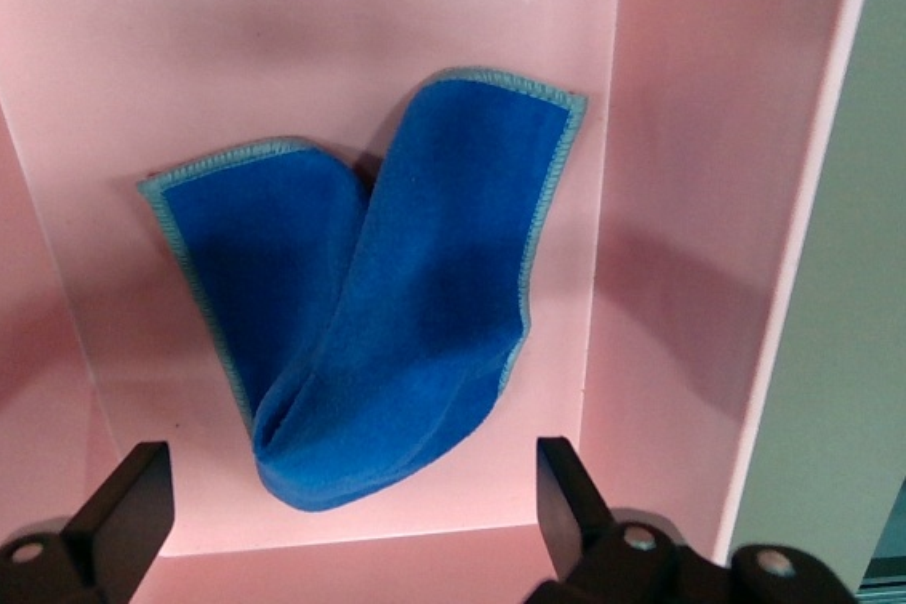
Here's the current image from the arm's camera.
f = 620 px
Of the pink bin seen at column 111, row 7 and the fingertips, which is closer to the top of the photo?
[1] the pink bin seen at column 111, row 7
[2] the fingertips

[1]

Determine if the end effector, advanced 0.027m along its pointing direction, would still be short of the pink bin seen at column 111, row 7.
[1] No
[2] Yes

[2]

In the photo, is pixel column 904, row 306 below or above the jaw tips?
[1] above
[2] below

[1]

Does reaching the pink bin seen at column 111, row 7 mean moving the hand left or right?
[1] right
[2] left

[2]

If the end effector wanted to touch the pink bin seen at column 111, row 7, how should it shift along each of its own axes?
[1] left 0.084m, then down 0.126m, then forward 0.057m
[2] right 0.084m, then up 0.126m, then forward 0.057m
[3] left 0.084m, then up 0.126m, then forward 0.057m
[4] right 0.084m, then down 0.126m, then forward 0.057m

[3]

